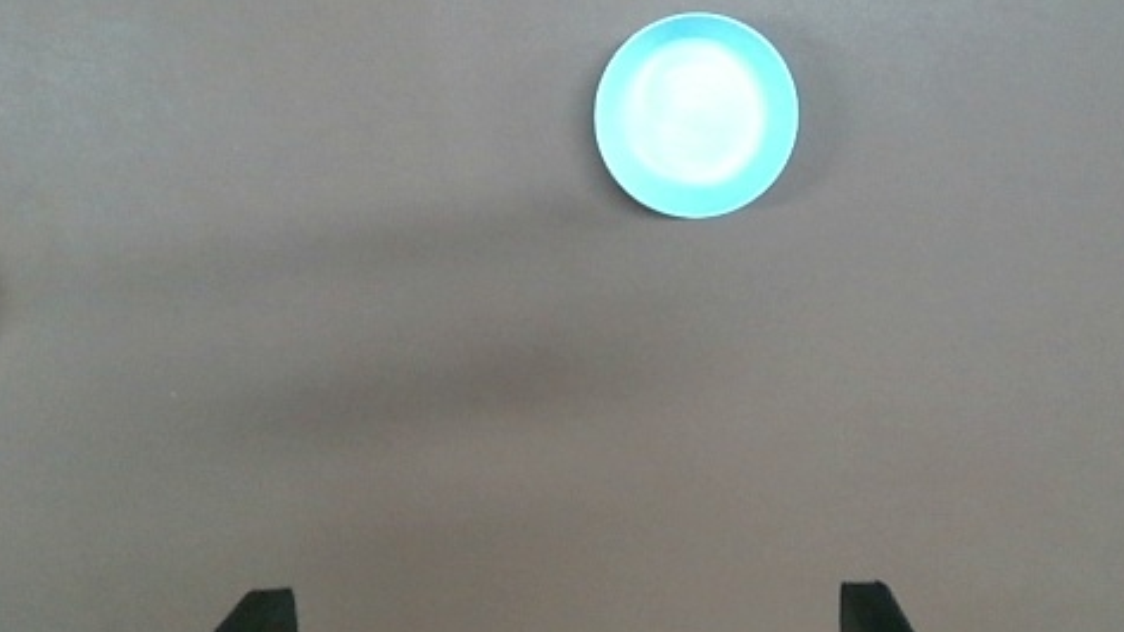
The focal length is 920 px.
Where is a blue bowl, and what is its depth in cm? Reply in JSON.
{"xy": [695, 117], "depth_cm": 58.5}
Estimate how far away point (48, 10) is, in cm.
58.0
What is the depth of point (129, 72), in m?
0.59
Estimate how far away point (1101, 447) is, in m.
0.62
